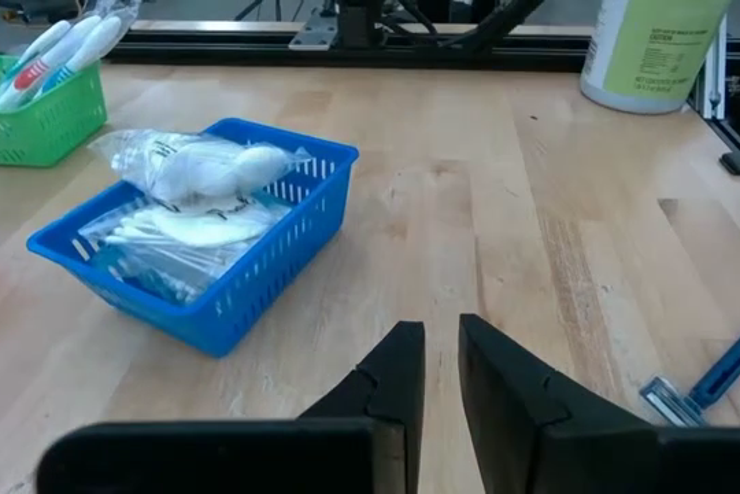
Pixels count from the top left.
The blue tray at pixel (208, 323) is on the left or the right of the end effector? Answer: Left.
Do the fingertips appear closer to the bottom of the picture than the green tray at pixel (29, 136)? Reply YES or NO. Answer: YES.
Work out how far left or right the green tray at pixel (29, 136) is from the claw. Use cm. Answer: Left 30.3 centimetres.
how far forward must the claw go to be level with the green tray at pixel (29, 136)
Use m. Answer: 0.262 metres.
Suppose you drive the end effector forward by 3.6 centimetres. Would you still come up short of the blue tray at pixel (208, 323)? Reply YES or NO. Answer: YES.
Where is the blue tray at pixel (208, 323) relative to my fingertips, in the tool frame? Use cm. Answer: Left 9.7 centimetres, down 4.6 centimetres and forward 8.4 centimetres.
